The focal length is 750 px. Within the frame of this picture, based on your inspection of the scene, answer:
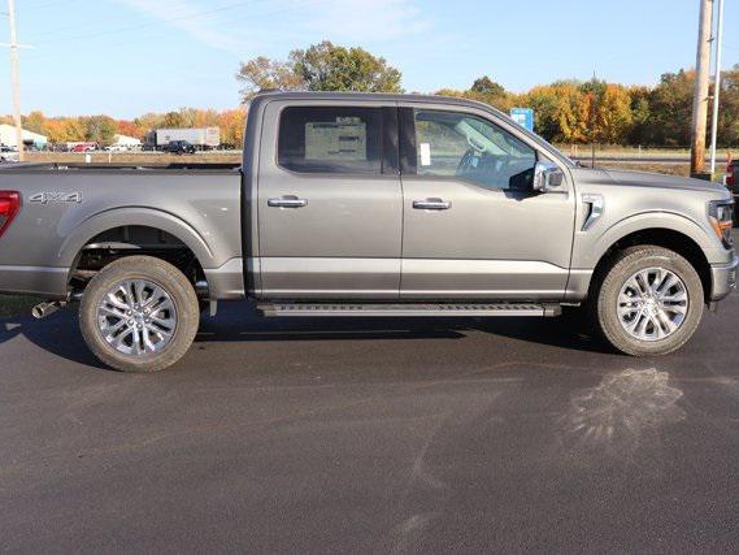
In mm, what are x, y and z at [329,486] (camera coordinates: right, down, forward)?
(-204, 1056, 3787)

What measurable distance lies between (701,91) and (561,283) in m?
14.7

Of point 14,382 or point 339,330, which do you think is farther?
point 339,330

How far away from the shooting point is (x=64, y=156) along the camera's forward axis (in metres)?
63.3

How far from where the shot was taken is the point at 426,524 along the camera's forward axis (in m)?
3.41

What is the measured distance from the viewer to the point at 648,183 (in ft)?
19.4

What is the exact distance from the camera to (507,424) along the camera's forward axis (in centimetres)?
462

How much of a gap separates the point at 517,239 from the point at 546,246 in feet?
0.76

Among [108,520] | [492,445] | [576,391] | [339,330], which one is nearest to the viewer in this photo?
[108,520]

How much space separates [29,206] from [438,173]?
9.96ft

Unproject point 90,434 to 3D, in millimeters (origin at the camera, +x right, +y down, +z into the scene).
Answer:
(-1676, 943, 4466)

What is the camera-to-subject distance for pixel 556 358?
19.8 ft

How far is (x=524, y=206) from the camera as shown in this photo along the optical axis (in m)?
5.69

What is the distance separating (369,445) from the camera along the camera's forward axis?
4.29 m

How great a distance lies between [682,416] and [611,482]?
1.17m

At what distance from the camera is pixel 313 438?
14.4ft

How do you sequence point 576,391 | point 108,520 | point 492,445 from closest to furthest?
point 108,520 < point 492,445 < point 576,391

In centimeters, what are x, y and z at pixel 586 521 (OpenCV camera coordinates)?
(99, 111, 345)

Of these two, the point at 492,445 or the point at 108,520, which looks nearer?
the point at 108,520

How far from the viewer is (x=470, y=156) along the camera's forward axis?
5.83 m

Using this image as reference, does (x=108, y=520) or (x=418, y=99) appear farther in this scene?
(x=418, y=99)

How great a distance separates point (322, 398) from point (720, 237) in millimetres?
3439

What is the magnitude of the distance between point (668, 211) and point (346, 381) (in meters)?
2.81
